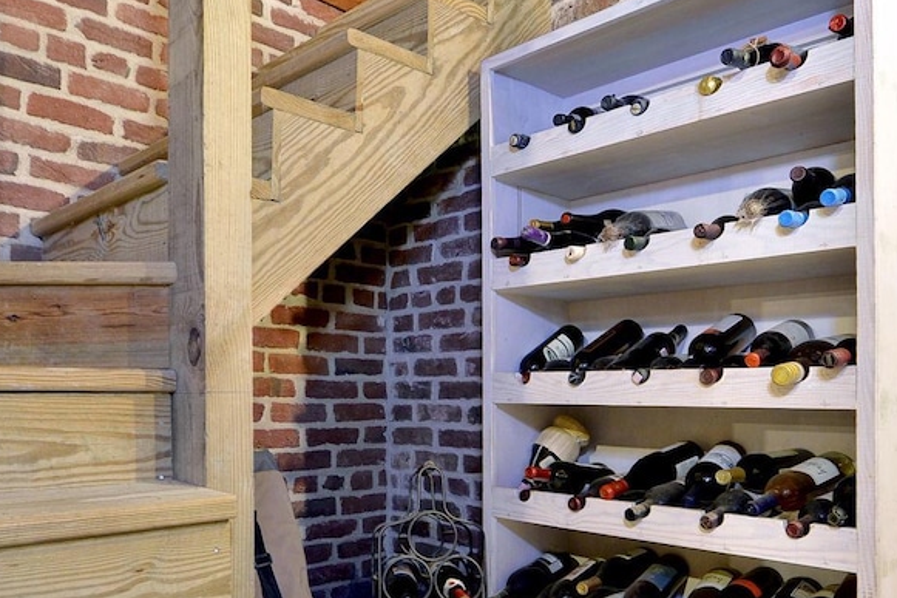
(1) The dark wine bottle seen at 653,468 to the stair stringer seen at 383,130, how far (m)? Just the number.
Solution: 0.87
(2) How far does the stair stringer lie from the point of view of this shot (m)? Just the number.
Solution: 1.92
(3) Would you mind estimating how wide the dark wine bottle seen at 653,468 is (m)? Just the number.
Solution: 0.06
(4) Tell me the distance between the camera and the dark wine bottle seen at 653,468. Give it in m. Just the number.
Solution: 1.97
